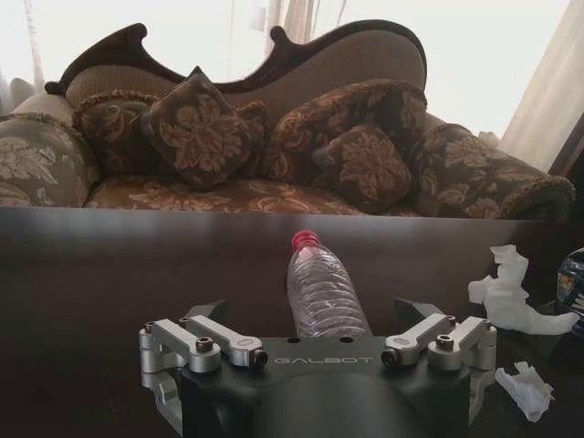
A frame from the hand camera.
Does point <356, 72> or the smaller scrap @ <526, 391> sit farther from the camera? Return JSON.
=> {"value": "point <356, 72>"}
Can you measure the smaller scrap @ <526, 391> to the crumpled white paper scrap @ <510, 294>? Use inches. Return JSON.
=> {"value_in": 4.8}
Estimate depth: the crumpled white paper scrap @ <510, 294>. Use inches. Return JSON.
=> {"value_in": 15.6}
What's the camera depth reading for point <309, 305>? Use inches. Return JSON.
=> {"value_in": 11.6}
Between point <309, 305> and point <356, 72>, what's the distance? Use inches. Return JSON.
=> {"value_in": 59.6}
